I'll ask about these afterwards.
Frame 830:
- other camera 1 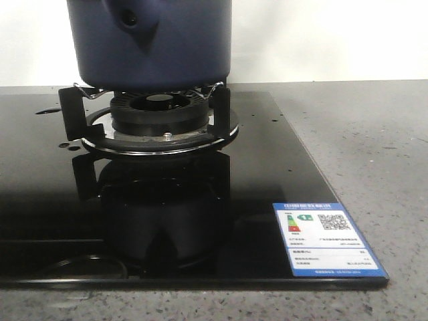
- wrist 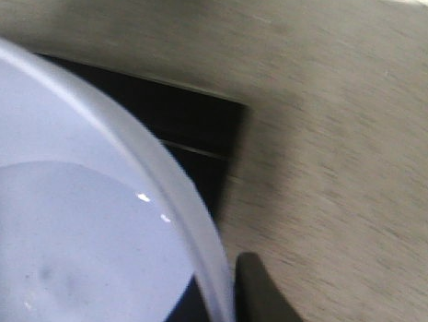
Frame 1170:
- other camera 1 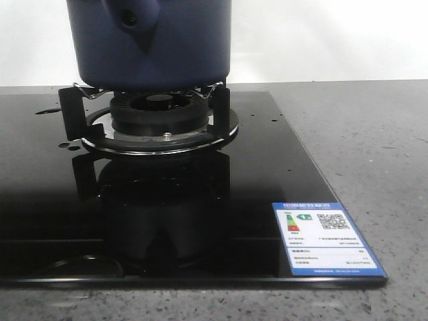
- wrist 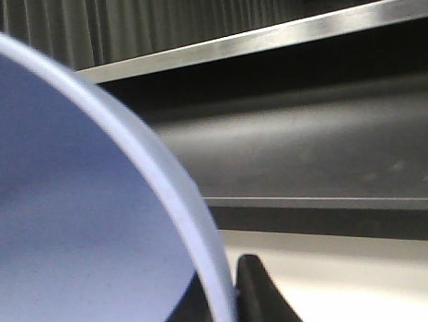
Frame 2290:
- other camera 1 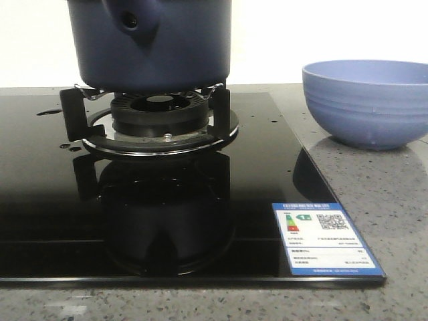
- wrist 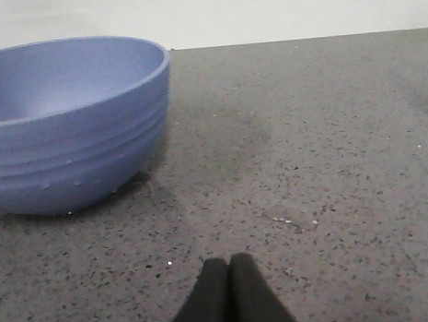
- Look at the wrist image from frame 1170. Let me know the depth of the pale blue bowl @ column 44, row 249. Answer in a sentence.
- I'd say 14.8 centimeters.
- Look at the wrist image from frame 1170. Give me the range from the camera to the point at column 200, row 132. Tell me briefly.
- 40.6 centimeters from the camera.
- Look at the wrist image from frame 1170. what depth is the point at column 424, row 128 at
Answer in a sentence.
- The depth is 29.2 centimeters.
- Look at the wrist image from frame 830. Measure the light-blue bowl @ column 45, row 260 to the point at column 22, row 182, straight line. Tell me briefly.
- Somewhere around 2.6 centimeters.
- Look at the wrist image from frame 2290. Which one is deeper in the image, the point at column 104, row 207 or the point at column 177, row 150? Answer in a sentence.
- The more distant is the point at column 177, row 150.
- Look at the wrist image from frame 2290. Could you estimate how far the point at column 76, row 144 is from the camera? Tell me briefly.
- 20.8 centimeters or so.
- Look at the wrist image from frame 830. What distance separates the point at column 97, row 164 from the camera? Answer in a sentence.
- It's 14.0 centimeters away.
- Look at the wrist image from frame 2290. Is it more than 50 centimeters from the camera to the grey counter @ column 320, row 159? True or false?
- False.
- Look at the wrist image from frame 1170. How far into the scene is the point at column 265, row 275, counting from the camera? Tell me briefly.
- 10.1 centimeters from the camera.
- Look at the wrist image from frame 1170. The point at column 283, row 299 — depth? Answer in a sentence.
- The point at column 283, row 299 sits about 9.0 centimeters away.
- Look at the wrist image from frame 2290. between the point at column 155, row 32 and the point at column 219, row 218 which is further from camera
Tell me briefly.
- Farther: the point at column 155, row 32
